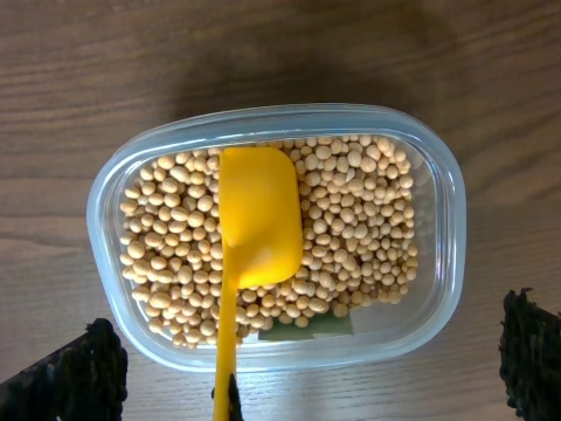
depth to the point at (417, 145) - 15 cm
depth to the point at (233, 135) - 15 cm
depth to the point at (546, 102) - 20 cm
